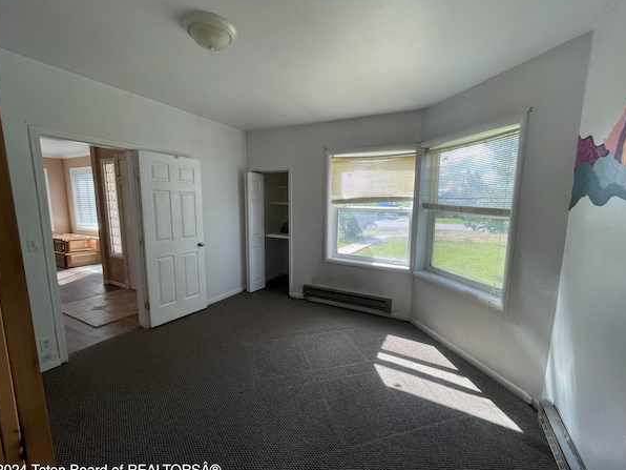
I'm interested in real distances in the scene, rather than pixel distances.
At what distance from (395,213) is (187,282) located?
2.74m

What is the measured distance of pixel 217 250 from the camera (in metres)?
3.84

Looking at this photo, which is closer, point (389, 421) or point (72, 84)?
point (389, 421)

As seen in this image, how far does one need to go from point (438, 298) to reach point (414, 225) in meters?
0.83

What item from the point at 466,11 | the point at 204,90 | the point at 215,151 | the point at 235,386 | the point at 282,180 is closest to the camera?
the point at 466,11

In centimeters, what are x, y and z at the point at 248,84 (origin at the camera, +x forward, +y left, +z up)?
(244, 58, 136)

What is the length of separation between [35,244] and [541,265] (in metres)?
3.92

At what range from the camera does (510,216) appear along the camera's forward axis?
1.98 m

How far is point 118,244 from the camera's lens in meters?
4.55

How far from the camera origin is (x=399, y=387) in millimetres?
2074

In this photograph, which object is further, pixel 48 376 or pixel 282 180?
pixel 282 180

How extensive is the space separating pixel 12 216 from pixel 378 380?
7.72 feet

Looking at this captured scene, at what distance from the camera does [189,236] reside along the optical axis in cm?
336

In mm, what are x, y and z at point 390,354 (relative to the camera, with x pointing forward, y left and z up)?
(2510, -756, -1168)

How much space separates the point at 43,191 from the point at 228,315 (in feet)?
7.00

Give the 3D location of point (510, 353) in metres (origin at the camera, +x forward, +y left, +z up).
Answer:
(2.01, -1.56, -0.94)

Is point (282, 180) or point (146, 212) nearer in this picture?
point (146, 212)

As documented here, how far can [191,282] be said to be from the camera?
3.41 metres

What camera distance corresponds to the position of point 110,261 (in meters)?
4.64

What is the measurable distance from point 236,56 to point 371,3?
1019mm

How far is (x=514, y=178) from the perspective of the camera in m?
1.98

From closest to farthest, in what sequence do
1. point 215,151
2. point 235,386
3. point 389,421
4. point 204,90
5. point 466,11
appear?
point 466,11 < point 389,421 < point 235,386 < point 204,90 < point 215,151

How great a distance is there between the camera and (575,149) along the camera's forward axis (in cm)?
163
